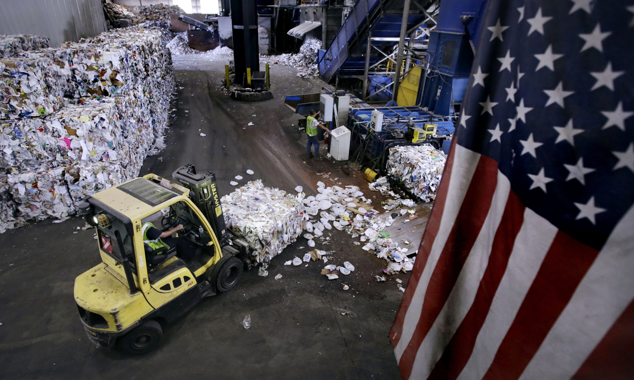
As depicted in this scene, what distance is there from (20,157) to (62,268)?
2931 mm

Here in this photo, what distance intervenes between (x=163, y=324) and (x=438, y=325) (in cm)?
436

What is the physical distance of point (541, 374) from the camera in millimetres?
1624

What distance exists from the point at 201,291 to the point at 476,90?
4.90m

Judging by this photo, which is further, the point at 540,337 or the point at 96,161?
the point at 96,161

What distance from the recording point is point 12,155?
7016mm

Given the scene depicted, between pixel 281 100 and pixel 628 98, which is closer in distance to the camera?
pixel 628 98

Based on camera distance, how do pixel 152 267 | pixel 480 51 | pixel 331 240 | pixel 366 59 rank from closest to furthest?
pixel 480 51
pixel 152 267
pixel 331 240
pixel 366 59

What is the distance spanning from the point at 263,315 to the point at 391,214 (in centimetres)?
397

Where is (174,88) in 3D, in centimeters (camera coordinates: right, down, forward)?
(-795, -566, 1812)

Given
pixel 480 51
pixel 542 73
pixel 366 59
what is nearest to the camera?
pixel 542 73

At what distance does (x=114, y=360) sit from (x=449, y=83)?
1060cm

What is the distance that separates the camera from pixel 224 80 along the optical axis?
2003cm

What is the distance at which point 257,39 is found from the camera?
1653 centimetres

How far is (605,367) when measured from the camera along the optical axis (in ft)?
4.57

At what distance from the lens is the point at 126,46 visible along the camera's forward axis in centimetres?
961

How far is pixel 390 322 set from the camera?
5.23 metres

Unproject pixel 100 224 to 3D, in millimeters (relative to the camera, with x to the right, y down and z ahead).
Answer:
(-2643, 426, 3953)

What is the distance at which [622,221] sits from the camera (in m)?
1.31

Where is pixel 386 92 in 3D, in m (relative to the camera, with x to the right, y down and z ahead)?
(3.66, -5.11, 17.08)

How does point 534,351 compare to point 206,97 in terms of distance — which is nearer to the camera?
point 534,351

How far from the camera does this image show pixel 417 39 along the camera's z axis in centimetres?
1592

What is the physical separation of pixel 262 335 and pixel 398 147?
594cm
